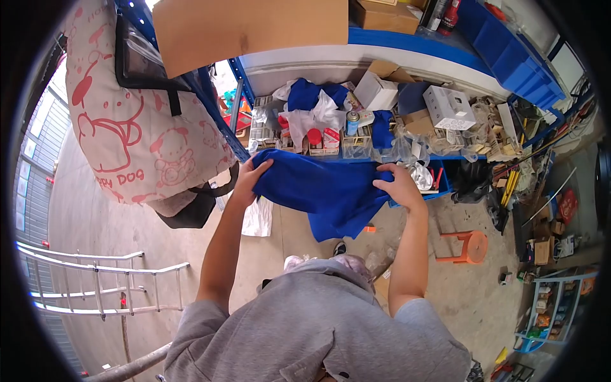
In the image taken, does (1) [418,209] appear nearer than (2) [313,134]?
Yes

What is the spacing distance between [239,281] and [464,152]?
2039 millimetres

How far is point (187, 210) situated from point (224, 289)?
0.304 metres

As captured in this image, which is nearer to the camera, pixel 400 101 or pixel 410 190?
pixel 410 190

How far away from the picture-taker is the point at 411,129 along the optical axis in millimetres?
974

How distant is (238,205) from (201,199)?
279 millimetres

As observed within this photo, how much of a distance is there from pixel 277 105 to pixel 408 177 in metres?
0.802

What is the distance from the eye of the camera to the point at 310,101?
0.890 metres

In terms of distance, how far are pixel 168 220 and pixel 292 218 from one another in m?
1.279

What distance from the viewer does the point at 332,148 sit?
924mm

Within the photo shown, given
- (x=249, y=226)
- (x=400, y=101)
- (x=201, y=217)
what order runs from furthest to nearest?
1. (x=249, y=226)
2. (x=400, y=101)
3. (x=201, y=217)

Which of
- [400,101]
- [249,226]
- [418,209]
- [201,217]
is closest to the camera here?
[418,209]

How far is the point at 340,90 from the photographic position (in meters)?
0.904

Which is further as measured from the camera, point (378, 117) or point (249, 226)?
point (249, 226)

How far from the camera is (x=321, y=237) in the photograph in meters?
0.962

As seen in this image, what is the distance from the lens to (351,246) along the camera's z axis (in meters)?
1.635

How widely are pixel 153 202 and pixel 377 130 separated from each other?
98.4cm

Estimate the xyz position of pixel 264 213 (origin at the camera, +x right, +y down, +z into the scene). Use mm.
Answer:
(-414, 239, 1689)

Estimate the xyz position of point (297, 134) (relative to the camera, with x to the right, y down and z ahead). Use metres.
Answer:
(-0.070, -0.253, 0.932)

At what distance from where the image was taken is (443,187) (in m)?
1.263

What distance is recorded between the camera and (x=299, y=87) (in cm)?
87.6

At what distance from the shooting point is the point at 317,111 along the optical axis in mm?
911

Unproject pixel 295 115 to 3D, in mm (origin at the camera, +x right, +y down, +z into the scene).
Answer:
(-75, -340, 895)
